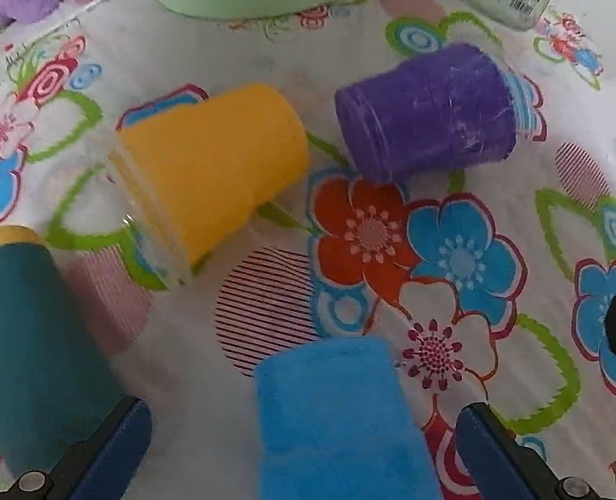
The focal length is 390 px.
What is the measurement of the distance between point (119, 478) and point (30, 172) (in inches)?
8.37

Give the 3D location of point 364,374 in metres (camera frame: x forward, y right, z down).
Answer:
(0.126, 0.020, 0.042)

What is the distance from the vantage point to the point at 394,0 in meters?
0.28

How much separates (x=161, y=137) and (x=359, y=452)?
0.425 ft

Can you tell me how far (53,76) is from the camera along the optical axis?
0.774 ft

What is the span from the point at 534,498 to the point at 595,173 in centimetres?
26.0

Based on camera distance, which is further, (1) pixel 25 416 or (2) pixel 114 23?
(2) pixel 114 23

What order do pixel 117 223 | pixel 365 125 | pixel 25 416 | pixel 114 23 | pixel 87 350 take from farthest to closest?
pixel 114 23 → pixel 117 223 → pixel 365 125 → pixel 87 350 → pixel 25 416

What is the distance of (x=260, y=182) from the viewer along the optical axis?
16.1cm

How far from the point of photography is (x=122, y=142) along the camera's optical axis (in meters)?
0.13

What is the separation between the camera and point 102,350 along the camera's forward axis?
0.550 feet

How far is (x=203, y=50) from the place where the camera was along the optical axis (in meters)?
0.24

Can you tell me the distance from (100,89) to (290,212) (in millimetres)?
170

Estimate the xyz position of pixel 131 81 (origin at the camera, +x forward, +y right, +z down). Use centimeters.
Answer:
(23.2, -12.0, -12.0)

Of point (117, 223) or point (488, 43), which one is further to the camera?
point (488, 43)

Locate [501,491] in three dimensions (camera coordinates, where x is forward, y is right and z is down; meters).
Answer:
(0.075, 0.050, 0.060)

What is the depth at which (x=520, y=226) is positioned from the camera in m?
0.20

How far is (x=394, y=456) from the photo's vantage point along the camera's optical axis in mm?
108

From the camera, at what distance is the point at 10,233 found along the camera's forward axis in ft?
0.45

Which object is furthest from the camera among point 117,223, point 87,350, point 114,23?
point 114,23

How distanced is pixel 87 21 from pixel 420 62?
0.954 ft

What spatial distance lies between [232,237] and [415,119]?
104 mm
